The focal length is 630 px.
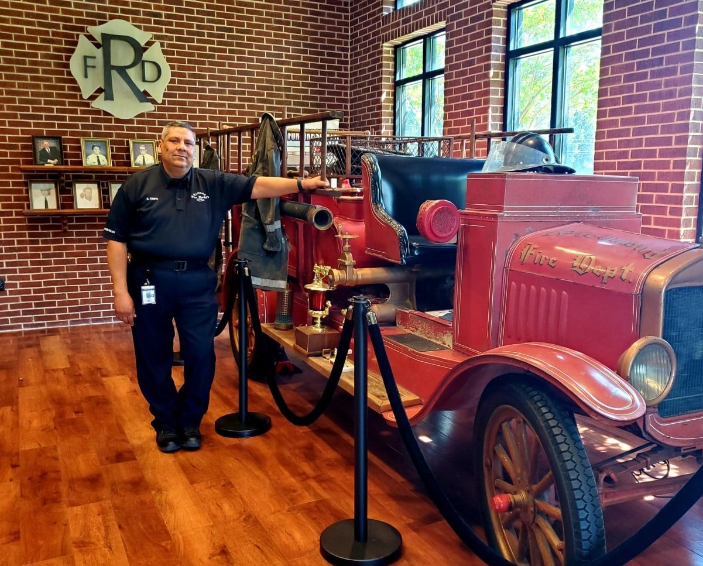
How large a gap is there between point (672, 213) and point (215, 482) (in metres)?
3.06

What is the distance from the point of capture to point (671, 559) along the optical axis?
2.30 meters

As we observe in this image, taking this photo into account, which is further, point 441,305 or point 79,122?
point 79,122

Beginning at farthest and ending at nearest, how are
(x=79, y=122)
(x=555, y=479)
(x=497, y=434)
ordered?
(x=79, y=122) > (x=497, y=434) > (x=555, y=479)

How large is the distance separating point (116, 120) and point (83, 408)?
11.4 feet

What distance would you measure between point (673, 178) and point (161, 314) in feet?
10.1

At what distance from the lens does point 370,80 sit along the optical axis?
720 cm

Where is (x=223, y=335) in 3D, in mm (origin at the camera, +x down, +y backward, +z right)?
(487, -5863, -1186)

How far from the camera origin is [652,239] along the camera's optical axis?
227 centimetres

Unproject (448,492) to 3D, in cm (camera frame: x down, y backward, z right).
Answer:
(94, -283, 43)

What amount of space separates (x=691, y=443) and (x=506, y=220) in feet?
3.25

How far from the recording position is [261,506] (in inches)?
107

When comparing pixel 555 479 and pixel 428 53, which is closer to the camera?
pixel 555 479

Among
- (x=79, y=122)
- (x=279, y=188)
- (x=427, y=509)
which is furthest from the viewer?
(x=79, y=122)

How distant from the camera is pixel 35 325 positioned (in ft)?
20.7

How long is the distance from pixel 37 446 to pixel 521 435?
255cm

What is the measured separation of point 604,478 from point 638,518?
25.6 inches

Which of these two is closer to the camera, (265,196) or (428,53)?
(265,196)

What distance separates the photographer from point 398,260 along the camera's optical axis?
309 cm

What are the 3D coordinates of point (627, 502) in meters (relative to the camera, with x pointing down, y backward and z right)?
(0.96, -2.76, 1.20)

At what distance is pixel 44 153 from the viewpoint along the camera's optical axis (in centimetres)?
604

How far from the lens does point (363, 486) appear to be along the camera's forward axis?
230 cm

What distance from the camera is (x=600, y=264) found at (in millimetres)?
2102
